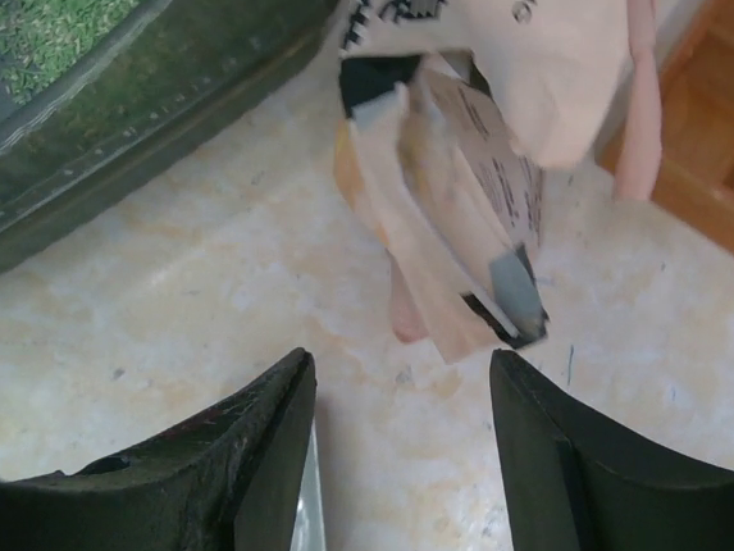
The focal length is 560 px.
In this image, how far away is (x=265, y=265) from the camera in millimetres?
349

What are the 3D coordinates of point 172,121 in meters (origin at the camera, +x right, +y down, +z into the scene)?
(-0.099, -0.079, 0.296)

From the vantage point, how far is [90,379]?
344 mm

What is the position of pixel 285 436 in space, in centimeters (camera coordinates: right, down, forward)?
(-1.6, 3.3, 11.4)

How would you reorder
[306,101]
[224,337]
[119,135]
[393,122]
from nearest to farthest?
[393,122] → [119,135] → [224,337] → [306,101]

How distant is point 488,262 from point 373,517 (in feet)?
0.685

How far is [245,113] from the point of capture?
0.367m

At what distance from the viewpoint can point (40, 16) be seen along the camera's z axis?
38.1 cm

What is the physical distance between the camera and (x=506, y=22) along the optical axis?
0.210 metres

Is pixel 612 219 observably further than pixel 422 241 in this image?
Yes

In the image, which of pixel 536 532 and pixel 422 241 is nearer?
pixel 536 532

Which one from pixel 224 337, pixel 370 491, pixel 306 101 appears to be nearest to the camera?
pixel 370 491

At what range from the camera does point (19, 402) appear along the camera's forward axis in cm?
34.5

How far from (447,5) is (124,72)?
0.161 m

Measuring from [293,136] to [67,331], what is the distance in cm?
18.2

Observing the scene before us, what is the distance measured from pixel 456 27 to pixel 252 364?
0.226 m

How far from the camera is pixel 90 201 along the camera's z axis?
32.9 centimetres

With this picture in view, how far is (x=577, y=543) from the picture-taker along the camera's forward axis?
0.234ft

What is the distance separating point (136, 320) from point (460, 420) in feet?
0.672

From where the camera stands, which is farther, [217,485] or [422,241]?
[422,241]

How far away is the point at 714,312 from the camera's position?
32.7 cm

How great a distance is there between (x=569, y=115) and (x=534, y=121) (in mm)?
14

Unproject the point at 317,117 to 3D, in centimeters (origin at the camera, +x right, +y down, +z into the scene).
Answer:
(-3.1, -10.2, 36.4)
